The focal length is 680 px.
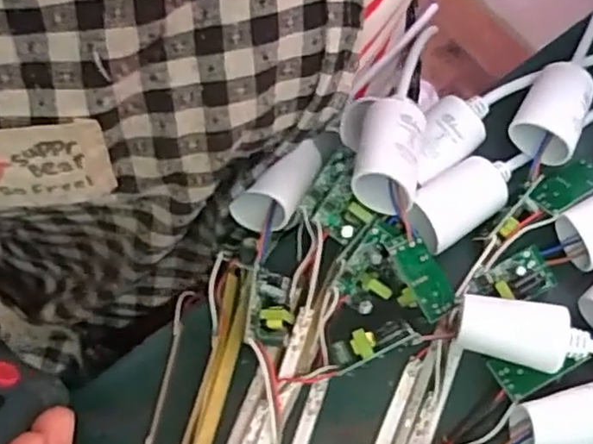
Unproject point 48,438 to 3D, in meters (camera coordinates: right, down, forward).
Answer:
(-0.085, 0.075, 0.245)

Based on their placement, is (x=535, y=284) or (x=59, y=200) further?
(x=535, y=284)

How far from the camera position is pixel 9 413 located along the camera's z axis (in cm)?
25.4

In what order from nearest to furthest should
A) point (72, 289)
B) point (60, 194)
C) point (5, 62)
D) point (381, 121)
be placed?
point (5, 62) → point (60, 194) → point (381, 121) → point (72, 289)

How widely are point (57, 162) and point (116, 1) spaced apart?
59 millimetres

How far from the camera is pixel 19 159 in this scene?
0.234m

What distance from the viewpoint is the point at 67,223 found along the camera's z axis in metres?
0.314

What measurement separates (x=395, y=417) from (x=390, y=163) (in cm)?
10.9

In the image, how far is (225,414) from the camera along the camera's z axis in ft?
0.964

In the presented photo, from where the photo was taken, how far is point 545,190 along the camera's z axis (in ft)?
0.999

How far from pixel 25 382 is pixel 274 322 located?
3.82 inches

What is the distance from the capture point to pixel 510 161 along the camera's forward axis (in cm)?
31.4

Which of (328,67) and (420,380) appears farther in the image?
(420,380)

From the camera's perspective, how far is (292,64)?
0.236 m

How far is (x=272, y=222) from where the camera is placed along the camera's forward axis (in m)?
0.305

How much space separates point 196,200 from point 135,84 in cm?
5.5

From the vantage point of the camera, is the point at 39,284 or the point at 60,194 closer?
the point at 60,194

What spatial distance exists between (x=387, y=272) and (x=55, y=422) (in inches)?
5.44

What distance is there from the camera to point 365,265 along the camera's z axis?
294mm

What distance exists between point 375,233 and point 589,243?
0.304 ft

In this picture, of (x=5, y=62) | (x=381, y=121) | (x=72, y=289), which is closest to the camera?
(x=5, y=62)

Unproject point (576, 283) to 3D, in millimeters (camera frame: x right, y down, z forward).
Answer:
(128, 28, 300)

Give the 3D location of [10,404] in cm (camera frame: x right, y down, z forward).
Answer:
(-10.2, 6.6, 25.8)
